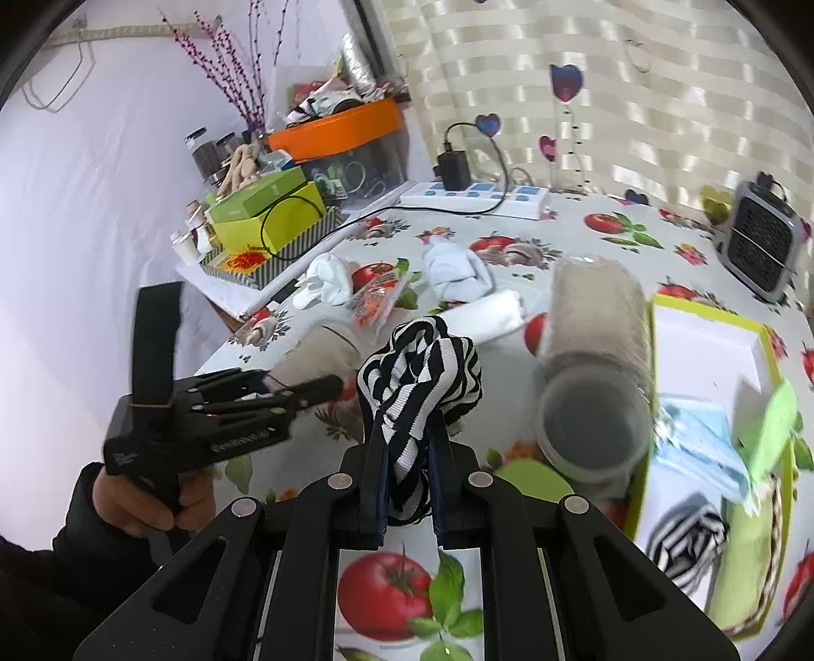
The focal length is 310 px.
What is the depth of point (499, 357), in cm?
26.4
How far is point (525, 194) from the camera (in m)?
0.420
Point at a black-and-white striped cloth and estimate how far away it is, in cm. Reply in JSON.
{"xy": [425, 370], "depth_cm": 11.0}
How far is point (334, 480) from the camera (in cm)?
7.6
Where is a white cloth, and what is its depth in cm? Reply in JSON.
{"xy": [456, 274], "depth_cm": 30.2}
